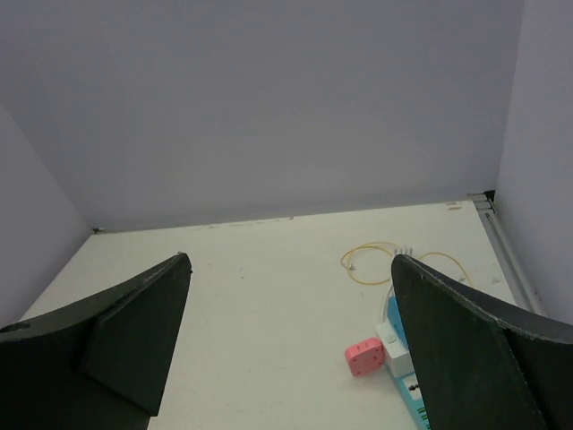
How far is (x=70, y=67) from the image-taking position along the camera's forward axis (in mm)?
797

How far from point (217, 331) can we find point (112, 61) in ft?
2.069

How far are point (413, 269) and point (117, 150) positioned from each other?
96.7 centimetres

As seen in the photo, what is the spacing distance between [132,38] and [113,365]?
32.57 inches

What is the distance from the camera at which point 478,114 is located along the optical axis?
29.10 inches

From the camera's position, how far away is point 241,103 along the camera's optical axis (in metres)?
0.794

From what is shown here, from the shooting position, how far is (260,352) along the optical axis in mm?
641

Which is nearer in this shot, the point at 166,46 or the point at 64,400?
the point at 64,400

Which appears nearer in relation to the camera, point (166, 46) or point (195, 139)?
point (166, 46)

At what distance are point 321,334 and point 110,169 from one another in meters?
0.734

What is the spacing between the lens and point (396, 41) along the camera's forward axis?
0.673m

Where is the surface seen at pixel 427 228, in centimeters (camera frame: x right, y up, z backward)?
(30.1, -1.9, -79.1)

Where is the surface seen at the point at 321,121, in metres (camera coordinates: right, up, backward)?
(0.063, 0.224, -0.795)

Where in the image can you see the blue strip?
[414,394]

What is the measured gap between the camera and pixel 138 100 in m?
0.825

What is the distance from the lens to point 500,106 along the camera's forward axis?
0.722 meters

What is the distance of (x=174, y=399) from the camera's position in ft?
1.987

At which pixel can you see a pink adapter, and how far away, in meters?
(364, 357), 0.518 meters

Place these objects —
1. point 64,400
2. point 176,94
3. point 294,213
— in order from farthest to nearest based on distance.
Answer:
point 294,213 > point 176,94 > point 64,400
